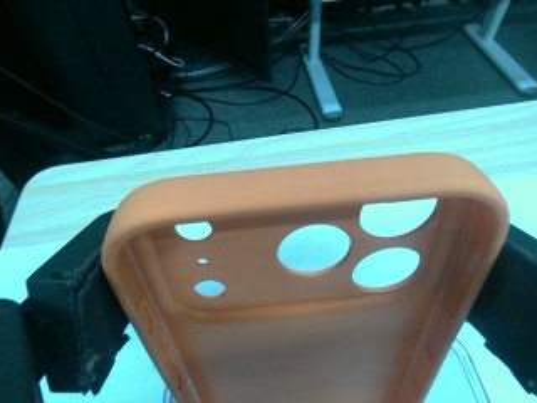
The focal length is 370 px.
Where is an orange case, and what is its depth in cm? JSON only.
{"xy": [302, 338], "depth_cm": 9.2}
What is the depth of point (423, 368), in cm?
9.6
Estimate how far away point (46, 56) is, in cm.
98.0
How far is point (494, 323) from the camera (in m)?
0.077
